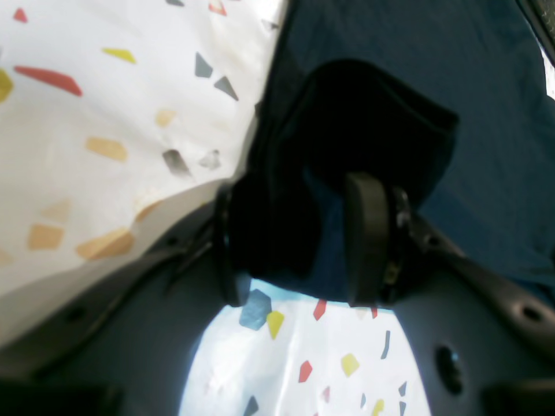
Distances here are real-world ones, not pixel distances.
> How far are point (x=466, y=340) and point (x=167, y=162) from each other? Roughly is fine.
Approximately 9 cm
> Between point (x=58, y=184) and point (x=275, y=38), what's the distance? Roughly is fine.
Approximately 9 cm
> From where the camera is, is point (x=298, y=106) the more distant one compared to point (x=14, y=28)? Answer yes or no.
Yes
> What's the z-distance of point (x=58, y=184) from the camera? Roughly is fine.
Approximately 9 cm
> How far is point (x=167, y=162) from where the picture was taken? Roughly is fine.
Approximately 10 cm
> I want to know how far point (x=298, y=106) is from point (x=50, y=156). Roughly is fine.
Approximately 8 cm
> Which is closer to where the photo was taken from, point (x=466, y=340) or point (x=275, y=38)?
Point (x=466, y=340)
